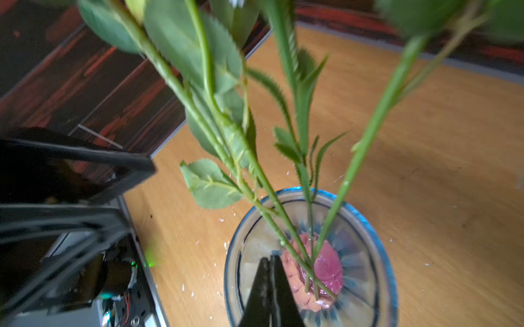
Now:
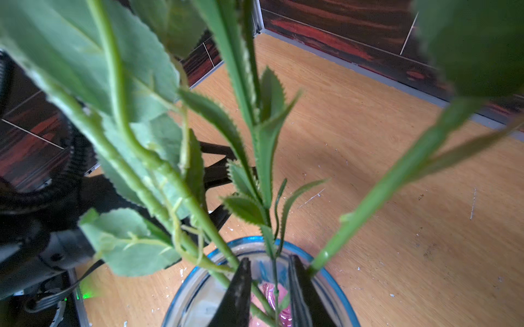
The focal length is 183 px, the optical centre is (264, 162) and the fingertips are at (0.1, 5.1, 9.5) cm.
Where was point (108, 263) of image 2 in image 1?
[193, 198]
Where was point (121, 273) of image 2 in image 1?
[202, 205]
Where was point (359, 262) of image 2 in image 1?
[391, 234]
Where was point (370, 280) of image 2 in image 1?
[403, 251]
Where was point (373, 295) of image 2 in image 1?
[407, 265]
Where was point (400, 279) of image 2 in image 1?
[436, 249]
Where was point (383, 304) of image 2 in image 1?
[419, 273]
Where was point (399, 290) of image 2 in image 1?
[434, 260]
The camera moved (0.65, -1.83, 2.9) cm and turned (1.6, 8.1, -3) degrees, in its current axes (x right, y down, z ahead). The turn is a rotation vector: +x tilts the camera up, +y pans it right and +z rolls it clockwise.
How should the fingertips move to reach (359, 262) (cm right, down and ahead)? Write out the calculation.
Same point in image 1: (391, 234)
Lens distortion: small, but non-square pixels can throw off triangulation
Depth ≈ 27.2 cm
Right of the camera ≈ 14.0 cm
Down from the camera ≈ 14.0 cm
Offset = (right, down, depth) − fingertips = (14.0, 14.0, 27.2) − (0.1, 5.1, 9.5) = (13.9, 8.9, 17.7) cm
Between the fingers? no
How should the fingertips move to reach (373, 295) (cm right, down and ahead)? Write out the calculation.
Same point in image 1: (407, 265)
Lens distortion: small, but non-square pixels can throw off triangulation
Depth ≈ 25.2 cm
Right of the camera ≈ 15.0 cm
Down from the camera ≈ 17.2 cm
Offset = (right, down, depth) − fingertips = (15.0, 17.2, 25.2) − (0.1, 5.1, 9.5) = (14.9, 12.1, 15.7) cm
Between the fingers? no
